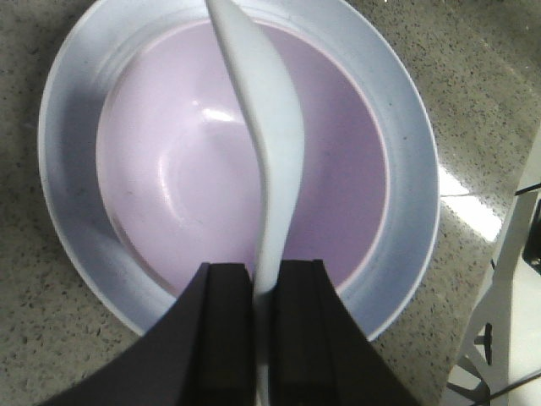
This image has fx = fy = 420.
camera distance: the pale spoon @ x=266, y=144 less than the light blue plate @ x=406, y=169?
Yes.

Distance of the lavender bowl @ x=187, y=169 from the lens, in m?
0.226 m.

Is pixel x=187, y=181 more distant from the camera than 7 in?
Yes.

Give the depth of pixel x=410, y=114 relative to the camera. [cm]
27.3 cm.

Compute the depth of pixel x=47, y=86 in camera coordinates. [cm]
18.9 cm.

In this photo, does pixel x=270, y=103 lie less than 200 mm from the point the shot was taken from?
Yes.

